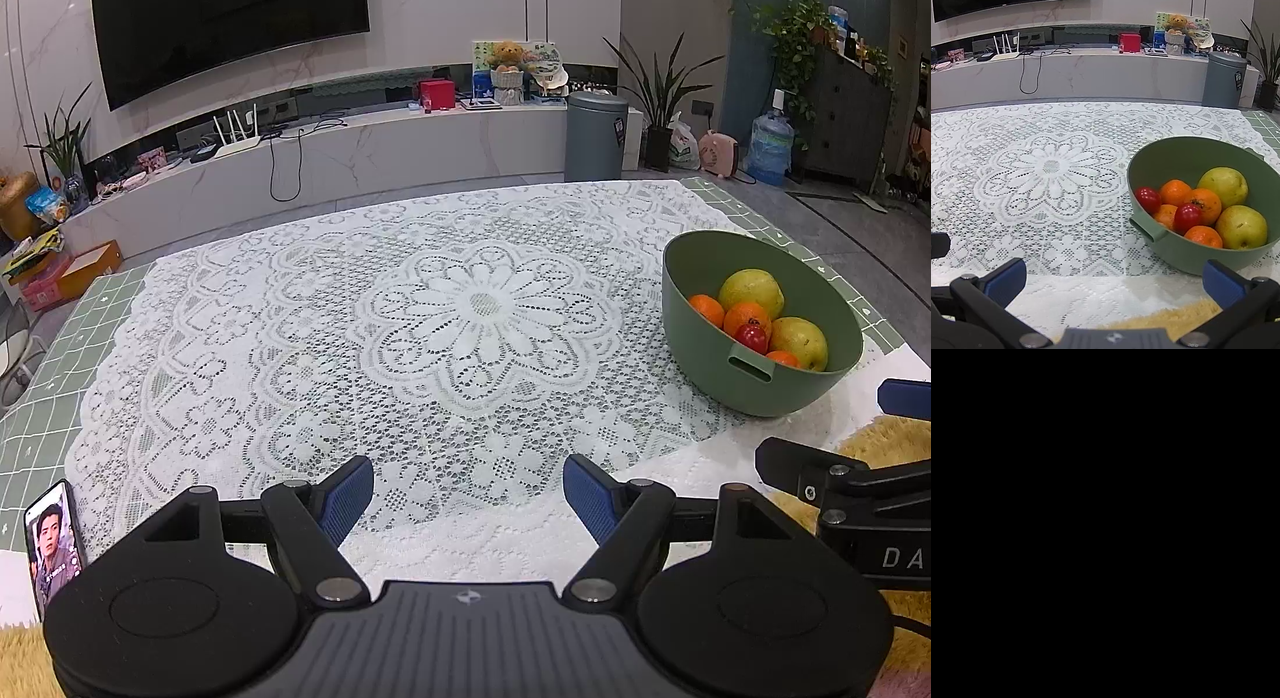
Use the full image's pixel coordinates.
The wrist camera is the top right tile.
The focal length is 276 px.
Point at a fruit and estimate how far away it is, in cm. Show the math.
Position in the image: (1207, 209)
Edges: (1193, 189), (1217, 218)
Apparent span = sqrt((1217 - 1193)^2 + (218 - 189)^2) = 38 px
Physical span: about 4.4 cm
Depth = focal length * physical span / apparent span = 276 * 4.4 / 38 = 32.0 cm
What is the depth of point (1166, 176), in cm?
36.6
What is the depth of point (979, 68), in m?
1.60
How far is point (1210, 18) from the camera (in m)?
1.63
